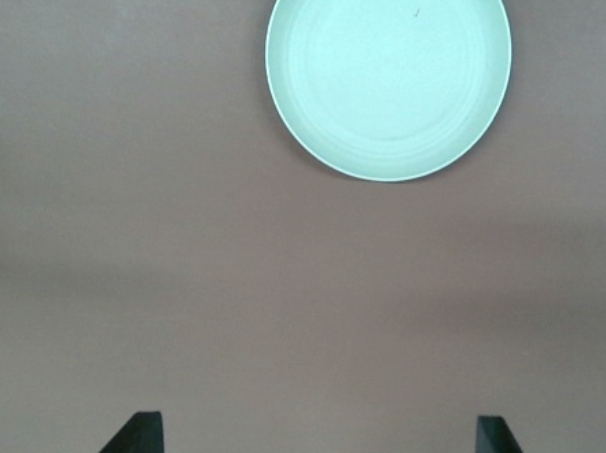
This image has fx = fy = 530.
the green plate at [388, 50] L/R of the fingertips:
Right.
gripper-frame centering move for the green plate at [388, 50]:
1.6 in right; 7.6 in up.
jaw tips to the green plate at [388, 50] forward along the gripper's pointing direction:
14.3 in.
